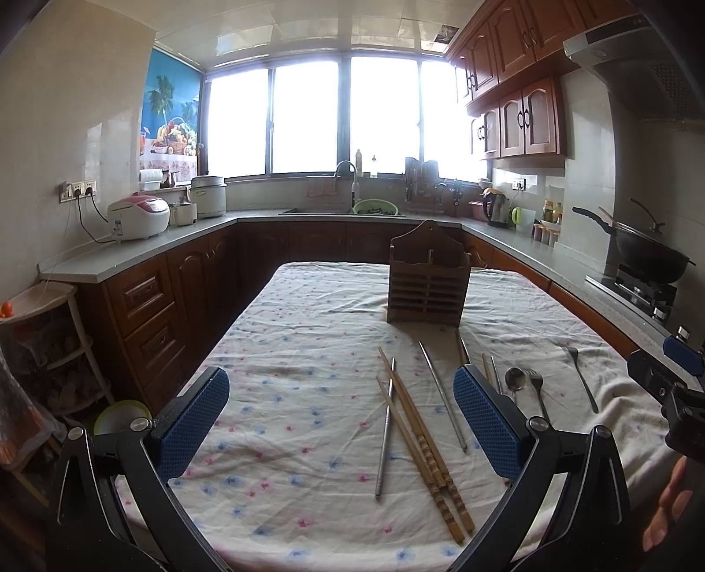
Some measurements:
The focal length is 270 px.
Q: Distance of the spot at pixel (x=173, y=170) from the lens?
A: It's roughly 179 cm from the lens.
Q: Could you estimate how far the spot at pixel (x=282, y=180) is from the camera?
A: It's about 209 cm away.
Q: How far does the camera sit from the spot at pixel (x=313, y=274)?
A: Roughly 74 cm from the viewpoint.
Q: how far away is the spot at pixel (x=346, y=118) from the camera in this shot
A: About 202 cm.
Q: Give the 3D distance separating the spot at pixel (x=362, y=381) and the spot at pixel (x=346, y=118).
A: My estimate is 231 cm.
